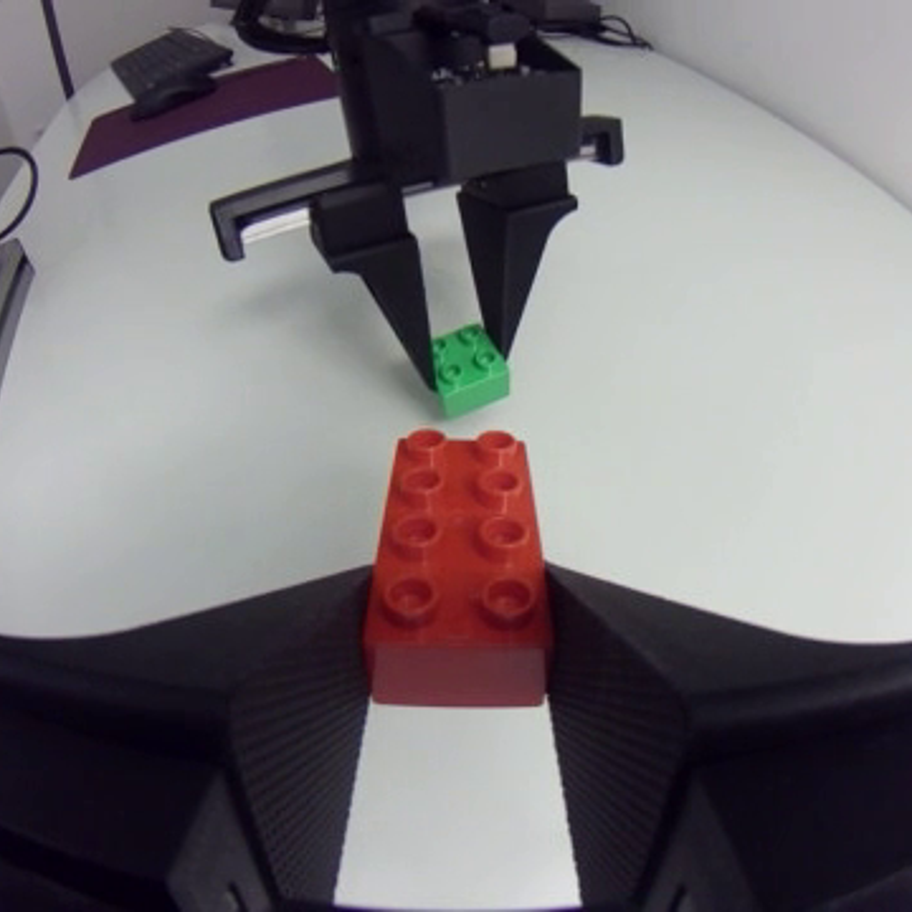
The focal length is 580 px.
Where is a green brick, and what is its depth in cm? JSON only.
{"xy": [469, 373], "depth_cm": 24.4}
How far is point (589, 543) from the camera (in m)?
0.24
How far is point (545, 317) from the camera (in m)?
0.33
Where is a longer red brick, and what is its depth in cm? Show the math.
Position in the image: (457, 563)
Edge pixels: (373, 570), (543, 570)
Size in pixels = 543 − 373 = 170 px
Physical size ≈ 3.2 cm
Depth = focal length × physical size ÷ size in pixels = 580 × 3.2 ÷ 170 = 10.9 cm
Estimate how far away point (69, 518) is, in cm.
24.0
